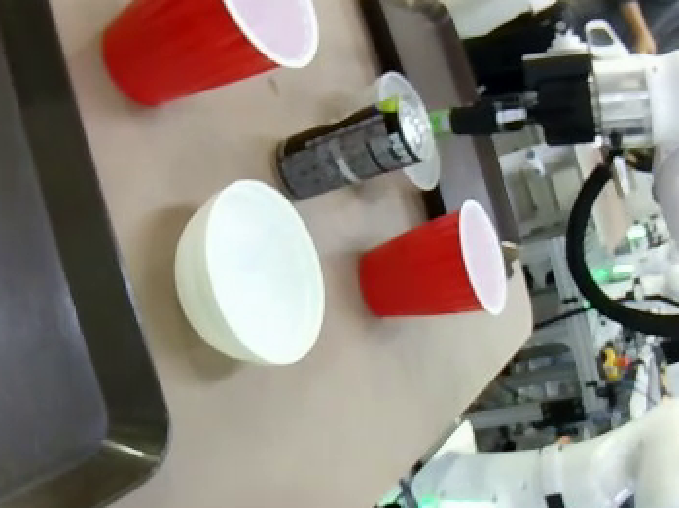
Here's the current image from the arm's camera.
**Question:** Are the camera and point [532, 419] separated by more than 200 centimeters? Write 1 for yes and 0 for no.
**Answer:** 1

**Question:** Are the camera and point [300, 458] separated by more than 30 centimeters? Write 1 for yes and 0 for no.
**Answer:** 1

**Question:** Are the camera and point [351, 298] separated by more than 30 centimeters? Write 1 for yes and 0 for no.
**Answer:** 1

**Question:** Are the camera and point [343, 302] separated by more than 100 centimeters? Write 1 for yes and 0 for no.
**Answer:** 0

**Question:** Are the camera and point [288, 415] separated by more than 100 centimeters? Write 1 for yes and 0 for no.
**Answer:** 0

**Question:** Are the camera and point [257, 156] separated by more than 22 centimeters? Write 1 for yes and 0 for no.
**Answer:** 1

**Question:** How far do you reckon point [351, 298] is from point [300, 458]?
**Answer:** approximately 15.8 centimeters

